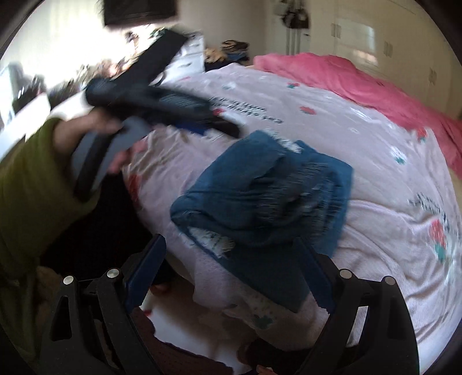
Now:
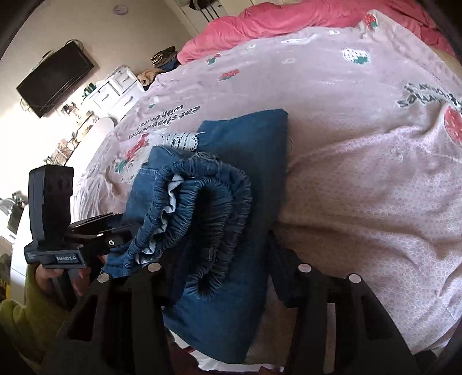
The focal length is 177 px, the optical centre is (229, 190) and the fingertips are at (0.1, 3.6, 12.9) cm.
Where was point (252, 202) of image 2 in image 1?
[335, 213]
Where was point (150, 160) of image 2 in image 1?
[262, 141]
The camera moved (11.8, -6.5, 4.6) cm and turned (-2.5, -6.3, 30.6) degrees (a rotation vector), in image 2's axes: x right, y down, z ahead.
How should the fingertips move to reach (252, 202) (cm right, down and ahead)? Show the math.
In image 1: (335, 213)
Lens distortion: too large to triangulate
Estimated depth: about 12.3 cm
Right of the camera = (x - centre x) * depth / focal length = (252 - 229) * 12.3 / 177 = 1.6 cm
Down from the camera = (y - centre y) * depth / focal length = (202 - 190) * 12.3 / 177 = 0.8 cm
Offset = (right, down, depth) - fingertips = (1.6, 0.8, 12.3) - (0.1, 3.6, 12.9) = (1.5, -2.8, -0.6) cm
Between the fingers? no
